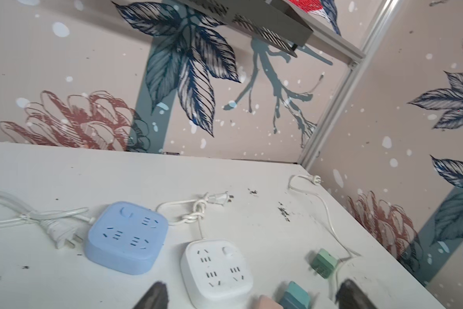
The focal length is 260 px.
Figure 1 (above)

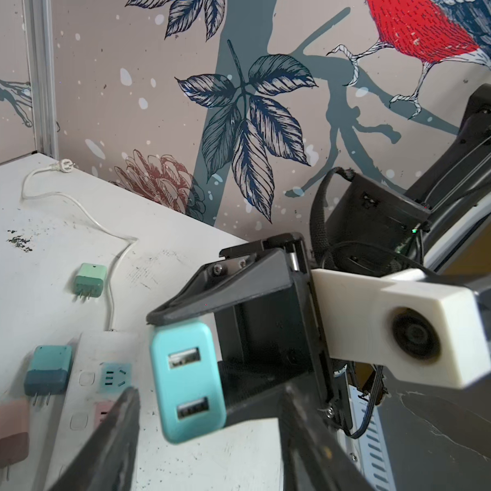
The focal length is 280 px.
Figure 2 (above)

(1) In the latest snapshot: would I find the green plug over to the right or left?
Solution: Left.
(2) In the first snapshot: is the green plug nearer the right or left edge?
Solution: Right.
